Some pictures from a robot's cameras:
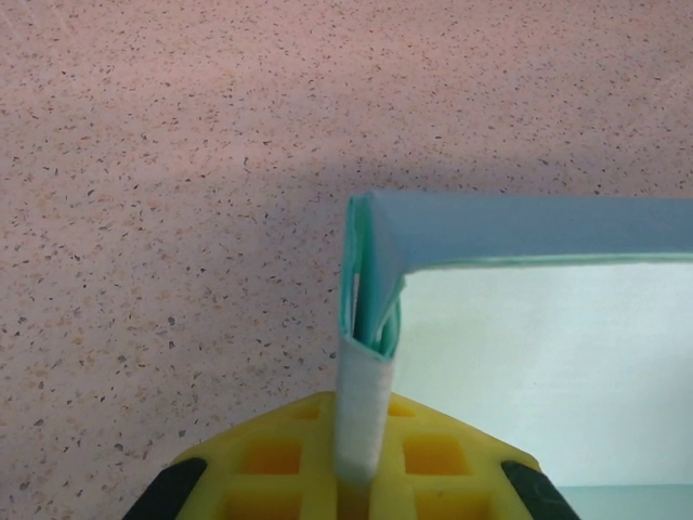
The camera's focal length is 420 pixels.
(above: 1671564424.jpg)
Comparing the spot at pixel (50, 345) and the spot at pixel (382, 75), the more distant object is the spot at pixel (382, 75).
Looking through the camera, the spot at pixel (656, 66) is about 33 cm away.
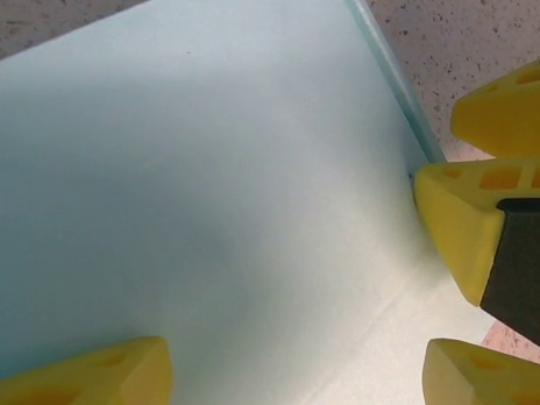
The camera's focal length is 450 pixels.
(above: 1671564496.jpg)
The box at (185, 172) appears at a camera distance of 10 cm.
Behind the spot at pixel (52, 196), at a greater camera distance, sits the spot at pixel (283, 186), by 3 cm.
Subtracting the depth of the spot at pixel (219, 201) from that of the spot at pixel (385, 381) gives 2 cm.
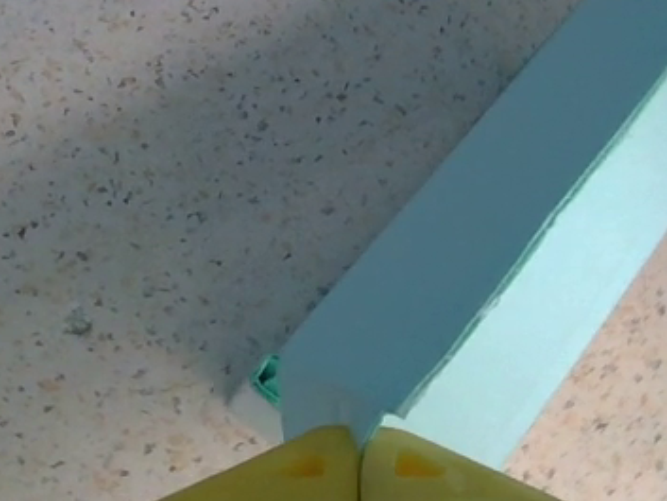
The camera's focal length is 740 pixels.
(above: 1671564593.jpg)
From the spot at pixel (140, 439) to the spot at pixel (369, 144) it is 12 cm.
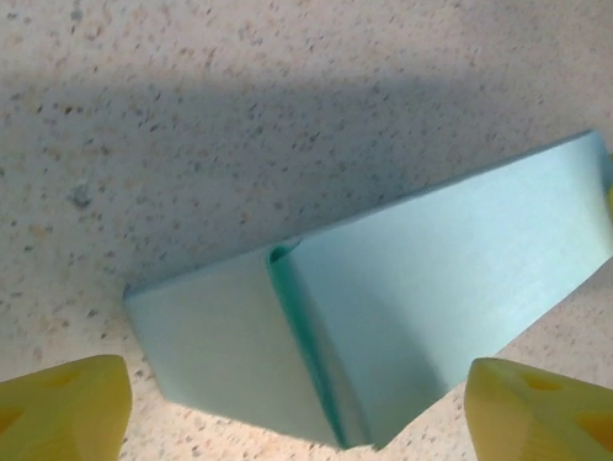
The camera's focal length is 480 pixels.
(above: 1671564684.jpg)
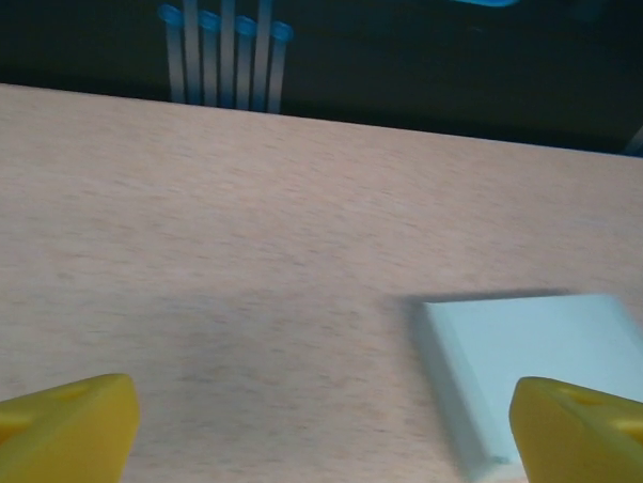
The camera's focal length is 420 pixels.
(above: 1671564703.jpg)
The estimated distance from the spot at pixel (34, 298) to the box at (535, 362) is 34 cm.
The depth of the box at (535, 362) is 27 cm.
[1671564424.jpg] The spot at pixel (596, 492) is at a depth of 15 cm.
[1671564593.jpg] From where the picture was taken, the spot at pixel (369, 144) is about 24 cm away.
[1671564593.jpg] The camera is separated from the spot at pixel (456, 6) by 26 cm.
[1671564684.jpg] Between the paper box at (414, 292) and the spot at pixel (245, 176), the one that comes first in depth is the paper box at (414, 292).
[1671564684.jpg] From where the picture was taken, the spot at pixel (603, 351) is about 35 cm away.
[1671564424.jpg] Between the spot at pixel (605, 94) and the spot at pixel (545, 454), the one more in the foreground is the spot at pixel (545, 454).
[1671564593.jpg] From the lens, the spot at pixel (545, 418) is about 23 cm away.
